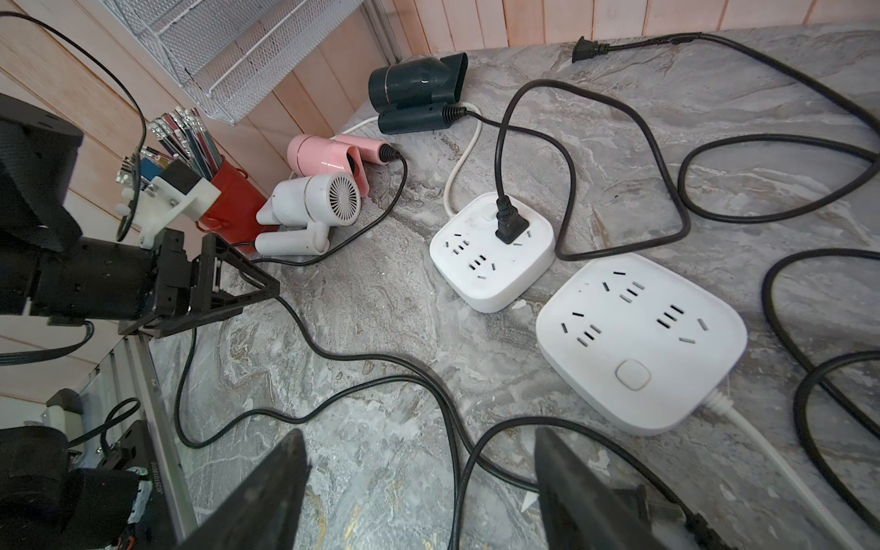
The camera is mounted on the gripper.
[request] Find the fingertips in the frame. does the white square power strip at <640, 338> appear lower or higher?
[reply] higher
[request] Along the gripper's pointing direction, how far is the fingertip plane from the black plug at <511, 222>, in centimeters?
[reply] 19.3
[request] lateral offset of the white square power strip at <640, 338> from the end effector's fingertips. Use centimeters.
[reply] right 14.0
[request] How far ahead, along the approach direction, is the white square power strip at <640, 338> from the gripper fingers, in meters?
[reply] 0.098
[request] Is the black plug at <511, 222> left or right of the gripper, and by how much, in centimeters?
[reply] right 7.5
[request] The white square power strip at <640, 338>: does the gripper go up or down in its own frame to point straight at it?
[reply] down
